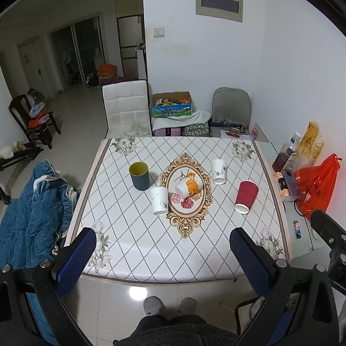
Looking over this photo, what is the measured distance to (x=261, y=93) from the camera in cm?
116.1

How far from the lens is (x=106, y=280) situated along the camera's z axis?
0.449 m

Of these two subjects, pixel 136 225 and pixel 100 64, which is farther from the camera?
pixel 100 64

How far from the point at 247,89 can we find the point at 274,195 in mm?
1145

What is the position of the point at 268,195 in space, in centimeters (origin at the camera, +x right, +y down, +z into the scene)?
(43.8, 9.7, 65.4)

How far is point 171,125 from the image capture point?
1358 millimetres

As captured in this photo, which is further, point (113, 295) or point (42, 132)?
point (42, 132)

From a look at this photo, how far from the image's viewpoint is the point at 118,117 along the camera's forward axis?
137.6 cm

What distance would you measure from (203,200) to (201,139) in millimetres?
381

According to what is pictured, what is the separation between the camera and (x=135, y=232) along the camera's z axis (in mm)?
541

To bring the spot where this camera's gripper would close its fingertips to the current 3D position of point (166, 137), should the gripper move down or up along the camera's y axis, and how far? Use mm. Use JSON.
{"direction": "up", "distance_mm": 233}

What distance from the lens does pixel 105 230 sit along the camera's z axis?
21.19 inches

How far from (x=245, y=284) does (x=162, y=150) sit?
1169mm

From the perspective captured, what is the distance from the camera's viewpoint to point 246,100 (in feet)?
4.465

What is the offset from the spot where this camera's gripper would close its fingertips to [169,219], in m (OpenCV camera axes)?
(-0.003, 0.128, 0.451)

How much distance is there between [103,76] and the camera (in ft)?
10.797

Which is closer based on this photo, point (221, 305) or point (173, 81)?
point (221, 305)

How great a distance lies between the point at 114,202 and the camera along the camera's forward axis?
0.615 metres

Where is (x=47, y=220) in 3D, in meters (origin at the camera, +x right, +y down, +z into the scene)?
(-0.791, 0.290, 0.777)

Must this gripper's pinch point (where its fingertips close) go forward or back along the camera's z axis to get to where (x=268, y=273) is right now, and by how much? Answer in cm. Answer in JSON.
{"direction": "back", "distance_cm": 6.5}

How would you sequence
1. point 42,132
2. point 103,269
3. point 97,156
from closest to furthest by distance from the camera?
point 103,269 < point 97,156 < point 42,132

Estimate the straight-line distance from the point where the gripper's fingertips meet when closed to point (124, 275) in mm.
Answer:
451

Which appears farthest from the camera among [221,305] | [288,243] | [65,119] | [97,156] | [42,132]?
[65,119]

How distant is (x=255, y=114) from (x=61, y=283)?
5.453ft

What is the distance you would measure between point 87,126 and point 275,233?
103.79 inches

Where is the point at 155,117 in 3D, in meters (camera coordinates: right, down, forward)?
(-0.150, -0.491, 1.373)

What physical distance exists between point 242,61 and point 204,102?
0.554m
